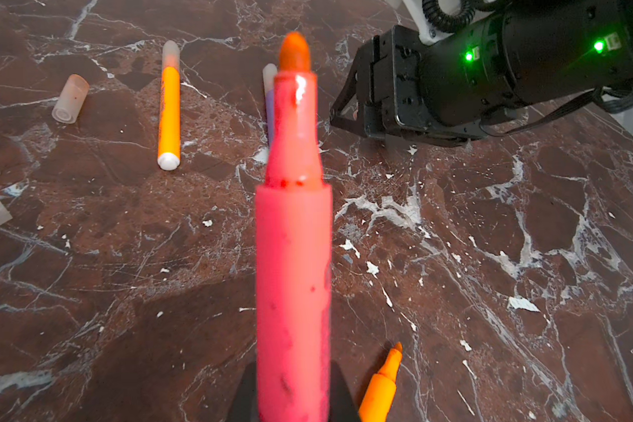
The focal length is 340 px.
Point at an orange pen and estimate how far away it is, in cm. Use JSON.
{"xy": [168, 131], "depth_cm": 25.9}
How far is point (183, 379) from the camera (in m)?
0.19
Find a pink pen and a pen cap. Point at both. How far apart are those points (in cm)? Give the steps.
Pink pen: pixel (295, 198), depth: about 6.0 cm
Pen cap: pixel (72, 98), depth: about 25.5 cm
Offset across the image: about 18.2 cm
Depth offset = 25.5 - 6.0 = 19.5 cm
Straight-line distance = sqrt(offset across the image^2 + depth offset^2) = sqrt(18.2^2 + 19.5^2) = 26.7 cm
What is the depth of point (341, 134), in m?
0.33
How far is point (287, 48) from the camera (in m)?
0.06
